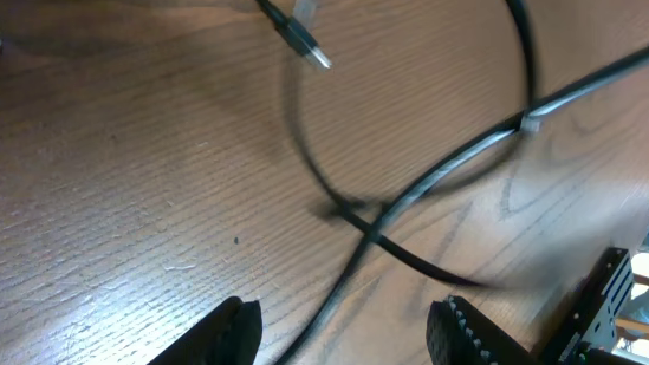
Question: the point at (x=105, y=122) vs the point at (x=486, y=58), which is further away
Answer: point at (x=486, y=58)

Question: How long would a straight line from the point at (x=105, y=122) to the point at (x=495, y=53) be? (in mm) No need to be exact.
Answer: 313

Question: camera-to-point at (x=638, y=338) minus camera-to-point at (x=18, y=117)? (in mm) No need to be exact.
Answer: 1420

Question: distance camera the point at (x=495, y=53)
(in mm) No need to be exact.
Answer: 337

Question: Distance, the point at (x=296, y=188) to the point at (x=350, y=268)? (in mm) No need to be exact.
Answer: 67

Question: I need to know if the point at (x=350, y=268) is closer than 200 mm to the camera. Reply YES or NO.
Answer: NO

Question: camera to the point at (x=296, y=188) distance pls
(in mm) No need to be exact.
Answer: 226

